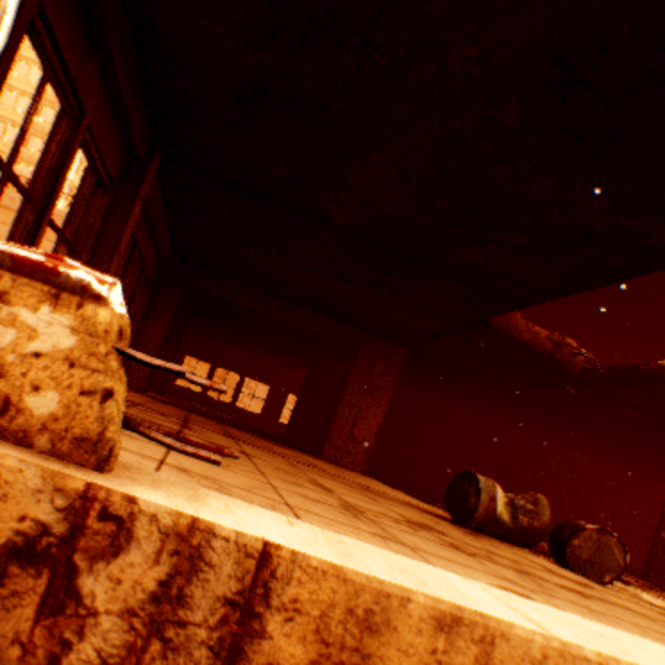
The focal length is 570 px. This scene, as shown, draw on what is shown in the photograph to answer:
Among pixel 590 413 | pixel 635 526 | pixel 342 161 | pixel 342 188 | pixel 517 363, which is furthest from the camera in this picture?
pixel 635 526

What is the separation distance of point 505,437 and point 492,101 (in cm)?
1502

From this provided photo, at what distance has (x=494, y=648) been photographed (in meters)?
1.22

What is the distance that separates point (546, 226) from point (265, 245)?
4.20 m

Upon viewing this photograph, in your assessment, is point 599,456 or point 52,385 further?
point 599,456

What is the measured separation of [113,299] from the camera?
130 cm

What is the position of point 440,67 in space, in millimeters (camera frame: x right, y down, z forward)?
(626, -1567, 3671)

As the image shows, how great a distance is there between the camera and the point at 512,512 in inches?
216

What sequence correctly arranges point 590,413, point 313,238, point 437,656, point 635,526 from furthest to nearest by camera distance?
point 635,526
point 590,413
point 313,238
point 437,656

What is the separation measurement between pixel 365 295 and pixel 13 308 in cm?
793

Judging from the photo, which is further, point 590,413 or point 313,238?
point 590,413

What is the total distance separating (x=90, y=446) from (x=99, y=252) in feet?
16.8

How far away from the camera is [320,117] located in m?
4.61

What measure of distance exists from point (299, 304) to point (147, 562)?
33.3 ft

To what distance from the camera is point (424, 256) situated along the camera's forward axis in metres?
6.67

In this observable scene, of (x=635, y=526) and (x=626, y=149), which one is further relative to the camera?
(x=635, y=526)

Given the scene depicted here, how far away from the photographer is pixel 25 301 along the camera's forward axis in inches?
47.3

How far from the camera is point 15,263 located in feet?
4.11

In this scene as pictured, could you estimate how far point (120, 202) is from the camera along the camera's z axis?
5938 millimetres

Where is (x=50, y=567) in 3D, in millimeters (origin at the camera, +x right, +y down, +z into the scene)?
(-548, 458, 1030)

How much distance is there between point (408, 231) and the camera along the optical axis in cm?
615

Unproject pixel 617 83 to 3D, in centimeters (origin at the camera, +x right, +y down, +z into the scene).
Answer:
(151, -132, 337)

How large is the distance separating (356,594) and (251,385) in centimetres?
4514
